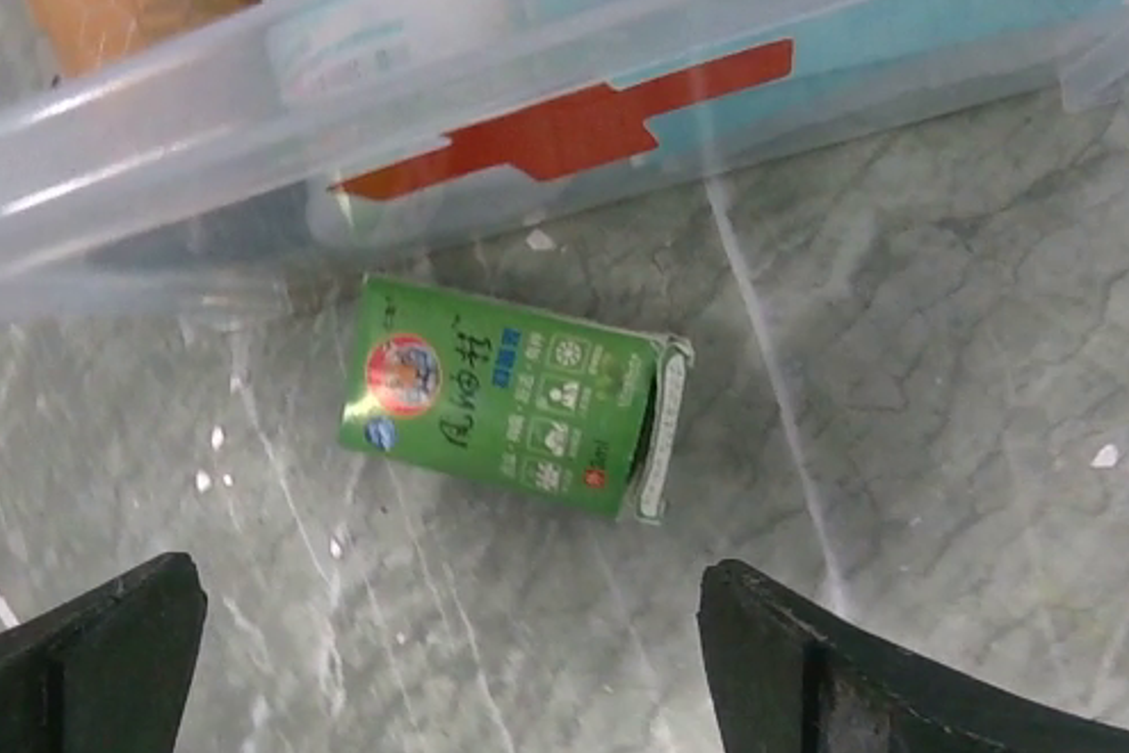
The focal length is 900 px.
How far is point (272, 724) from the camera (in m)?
0.210
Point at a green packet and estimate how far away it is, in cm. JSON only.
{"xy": [546, 405], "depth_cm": 15.8}
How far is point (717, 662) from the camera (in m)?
0.139
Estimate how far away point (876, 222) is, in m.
0.159
